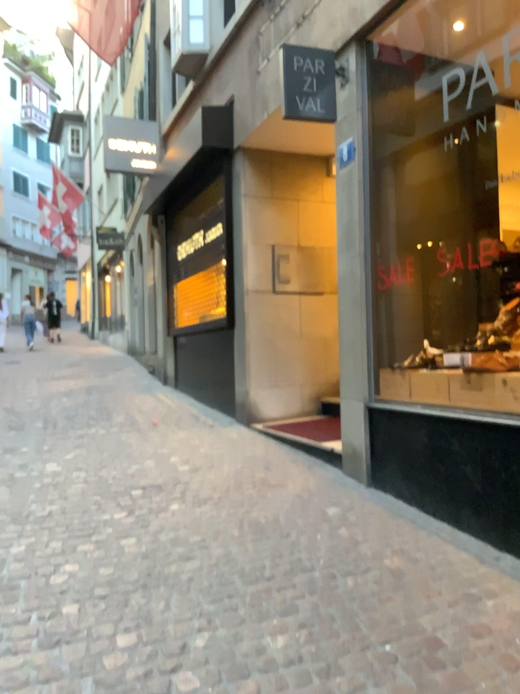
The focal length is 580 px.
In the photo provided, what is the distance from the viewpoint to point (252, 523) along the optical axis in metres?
3.32

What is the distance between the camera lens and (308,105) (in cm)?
408

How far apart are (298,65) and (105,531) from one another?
329 cm

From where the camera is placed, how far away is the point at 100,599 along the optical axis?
248cm

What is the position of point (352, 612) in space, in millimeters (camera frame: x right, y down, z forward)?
(376, 1100, 2350)

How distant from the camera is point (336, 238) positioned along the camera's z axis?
13.7ft

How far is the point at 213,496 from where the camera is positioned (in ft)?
12.4

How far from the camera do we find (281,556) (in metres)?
2.89

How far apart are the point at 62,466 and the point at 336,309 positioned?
235cm

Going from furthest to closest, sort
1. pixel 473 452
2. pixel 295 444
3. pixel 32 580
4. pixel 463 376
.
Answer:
pixel 295 444, pixel 463 376, pixel 473 452, pixel 32 580

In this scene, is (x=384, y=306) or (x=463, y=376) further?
(x=384, y=306)

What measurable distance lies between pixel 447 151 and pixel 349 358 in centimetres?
170

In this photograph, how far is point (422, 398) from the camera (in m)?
3.54

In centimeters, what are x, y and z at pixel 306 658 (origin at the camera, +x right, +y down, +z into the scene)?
(17, 113, 207)

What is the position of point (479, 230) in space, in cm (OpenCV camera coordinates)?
(168, -83, 444)

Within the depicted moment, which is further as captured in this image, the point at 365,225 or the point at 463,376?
the point at 365,225

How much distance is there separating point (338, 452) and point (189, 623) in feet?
7.61

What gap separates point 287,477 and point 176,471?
82cm

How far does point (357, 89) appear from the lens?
4.05 metres

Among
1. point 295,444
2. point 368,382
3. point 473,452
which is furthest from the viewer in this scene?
point 295,444

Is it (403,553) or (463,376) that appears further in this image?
(463,376)

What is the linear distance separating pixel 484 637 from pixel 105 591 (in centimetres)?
156

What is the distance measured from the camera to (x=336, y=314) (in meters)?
4.30
